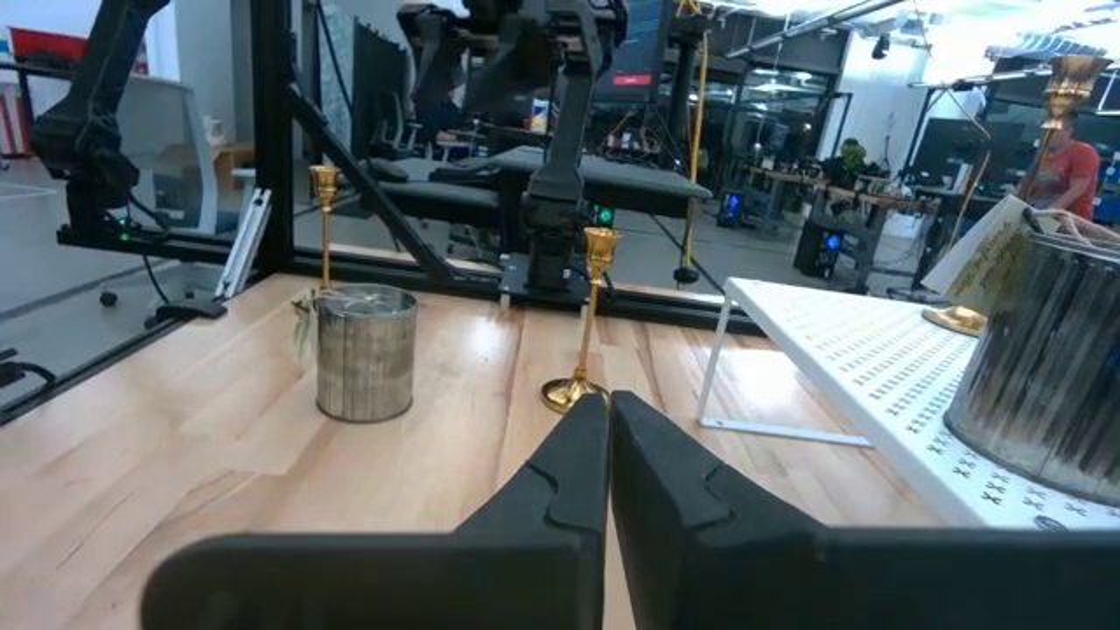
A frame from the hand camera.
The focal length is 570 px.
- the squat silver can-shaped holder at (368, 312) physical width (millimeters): 70
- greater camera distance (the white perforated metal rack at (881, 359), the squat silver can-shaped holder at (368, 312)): squat silver can-shaped holder
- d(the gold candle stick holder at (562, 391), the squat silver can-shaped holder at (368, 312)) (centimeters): 19.4
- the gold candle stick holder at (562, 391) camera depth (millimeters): 531
